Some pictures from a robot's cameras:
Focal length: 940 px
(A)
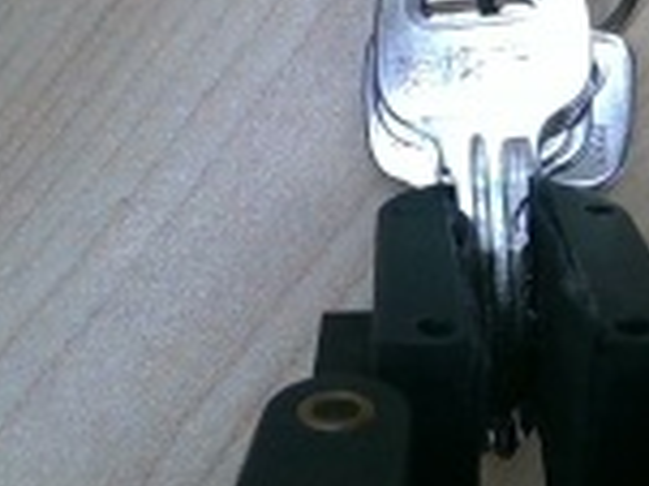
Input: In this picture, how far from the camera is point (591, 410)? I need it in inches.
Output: 3.0
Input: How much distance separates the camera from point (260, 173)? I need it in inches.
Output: 4.5
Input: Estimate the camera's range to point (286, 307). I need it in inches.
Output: 4.5
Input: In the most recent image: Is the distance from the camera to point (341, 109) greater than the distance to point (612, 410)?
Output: yes
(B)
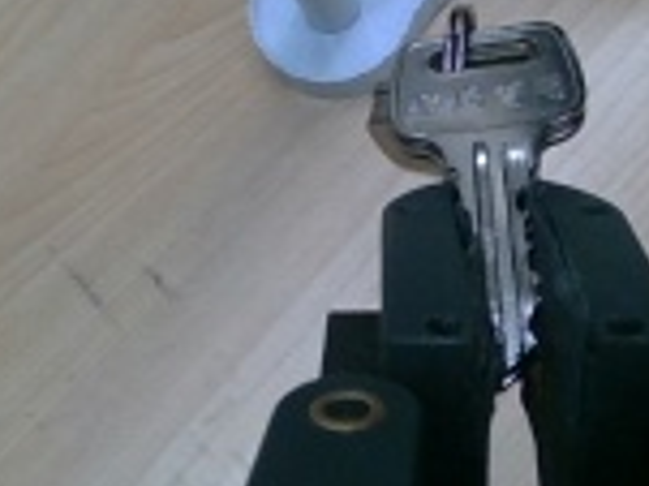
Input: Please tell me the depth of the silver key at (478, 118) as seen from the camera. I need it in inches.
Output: 5.0
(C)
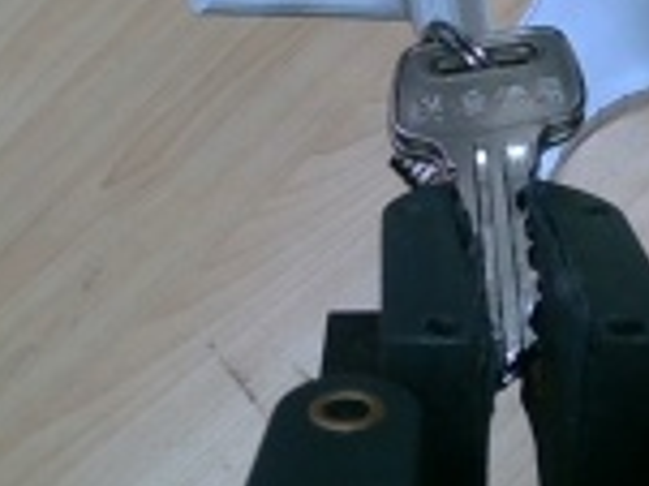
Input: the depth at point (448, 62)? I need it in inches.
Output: 5.3
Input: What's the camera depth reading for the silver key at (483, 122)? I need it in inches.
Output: 4.9
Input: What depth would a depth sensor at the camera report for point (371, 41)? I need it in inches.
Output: 14.6
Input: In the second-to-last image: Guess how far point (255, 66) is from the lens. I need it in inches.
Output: 13.2
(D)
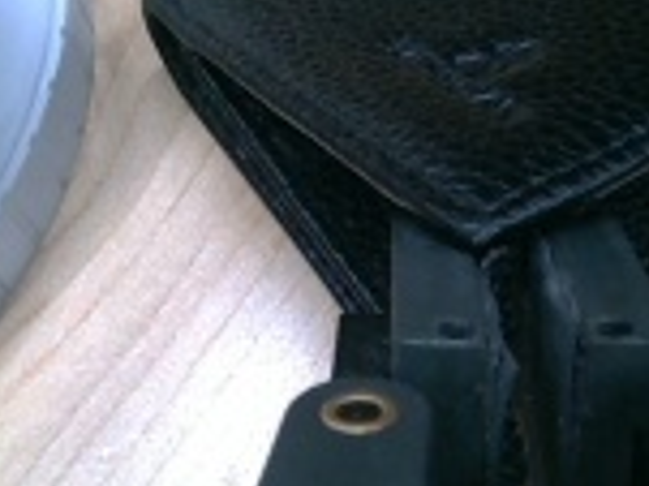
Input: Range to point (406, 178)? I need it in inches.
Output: 3.6
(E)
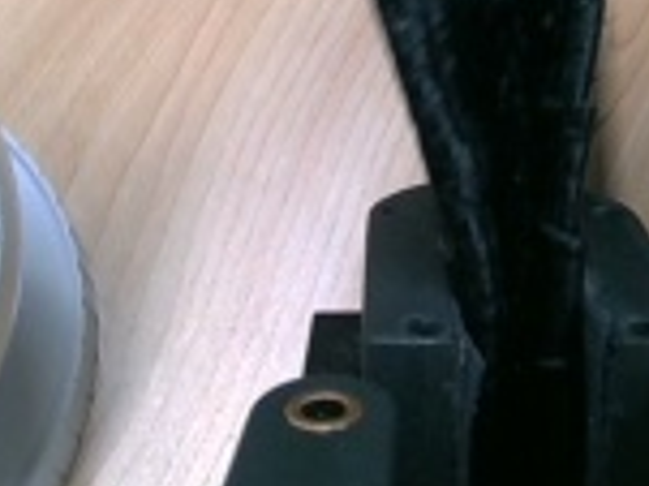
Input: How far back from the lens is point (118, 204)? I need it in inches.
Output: 10.5
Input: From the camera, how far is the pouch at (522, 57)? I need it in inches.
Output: 3.4
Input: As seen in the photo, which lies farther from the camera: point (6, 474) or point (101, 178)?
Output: point (101, 178)
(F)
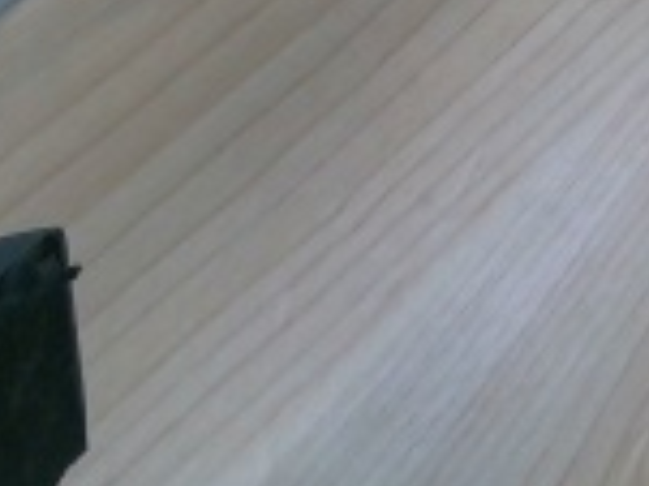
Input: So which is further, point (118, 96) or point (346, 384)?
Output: point (118, 96)
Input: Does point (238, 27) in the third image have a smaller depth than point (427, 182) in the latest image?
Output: no
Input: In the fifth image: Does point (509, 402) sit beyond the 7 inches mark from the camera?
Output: no
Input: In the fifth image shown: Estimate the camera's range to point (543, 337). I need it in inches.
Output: 3.4
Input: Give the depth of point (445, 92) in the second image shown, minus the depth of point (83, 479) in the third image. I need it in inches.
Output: -9.3
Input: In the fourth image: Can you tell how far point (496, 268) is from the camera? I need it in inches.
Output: 3.5
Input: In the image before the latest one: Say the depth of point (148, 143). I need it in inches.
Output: 10.8
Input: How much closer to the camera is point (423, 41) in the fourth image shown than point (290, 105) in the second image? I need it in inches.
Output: 8.8
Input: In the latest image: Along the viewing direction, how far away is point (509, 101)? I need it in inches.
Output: 7.1
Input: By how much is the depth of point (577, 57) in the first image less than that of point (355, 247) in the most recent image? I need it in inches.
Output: 3.2
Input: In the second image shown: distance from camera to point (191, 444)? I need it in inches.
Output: 12.4
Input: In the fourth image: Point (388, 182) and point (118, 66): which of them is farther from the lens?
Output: point (118, 66)
